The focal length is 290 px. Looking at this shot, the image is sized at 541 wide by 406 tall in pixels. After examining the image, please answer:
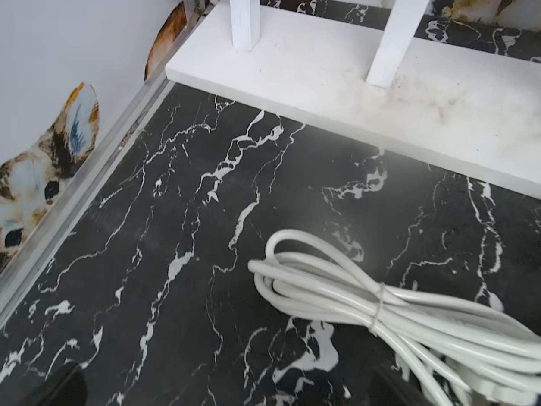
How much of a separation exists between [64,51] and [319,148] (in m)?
0.28

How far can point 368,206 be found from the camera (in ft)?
0.90

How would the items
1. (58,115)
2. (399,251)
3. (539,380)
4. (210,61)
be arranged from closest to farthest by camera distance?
(539,380), (399,251), (58,115), (210,61)

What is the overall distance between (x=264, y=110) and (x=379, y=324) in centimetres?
23.1

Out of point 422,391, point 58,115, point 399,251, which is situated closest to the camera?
point 422,391

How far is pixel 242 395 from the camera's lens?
0.20 meters

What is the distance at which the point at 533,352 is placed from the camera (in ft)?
0.57

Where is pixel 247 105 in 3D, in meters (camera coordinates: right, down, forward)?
(-0.029, -0.103, 0.334)

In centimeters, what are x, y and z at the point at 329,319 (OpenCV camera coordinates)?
(3.9, 7.4, 20.0)

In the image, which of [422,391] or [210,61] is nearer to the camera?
[422,391]

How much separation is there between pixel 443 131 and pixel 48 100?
390 millimetres

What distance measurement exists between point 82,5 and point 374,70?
12.18 inches

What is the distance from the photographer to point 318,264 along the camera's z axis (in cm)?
22.1

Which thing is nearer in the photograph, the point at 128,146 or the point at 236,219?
the point at 236,219

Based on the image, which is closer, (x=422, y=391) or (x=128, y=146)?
(x=422, y=391)

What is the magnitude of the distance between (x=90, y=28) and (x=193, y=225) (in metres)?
0.24

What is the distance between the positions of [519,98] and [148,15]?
43.8 cm

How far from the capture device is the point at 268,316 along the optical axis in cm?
22.3

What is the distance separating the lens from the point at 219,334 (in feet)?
0.70

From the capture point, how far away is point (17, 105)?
0.805 ft

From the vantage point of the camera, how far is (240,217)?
26.3 centimetres

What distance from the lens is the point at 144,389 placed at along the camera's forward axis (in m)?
0.19

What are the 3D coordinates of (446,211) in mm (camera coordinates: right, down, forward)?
(149, 8, 275)
